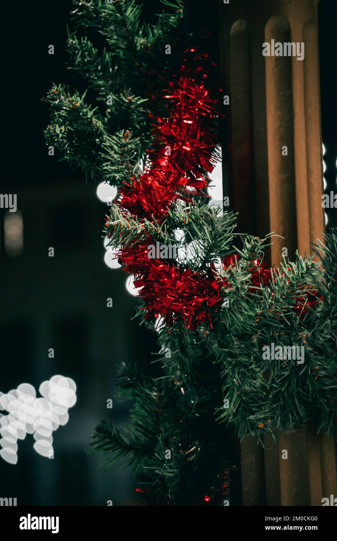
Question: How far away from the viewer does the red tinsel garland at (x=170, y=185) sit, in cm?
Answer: I'd say 108.0 centimeters.

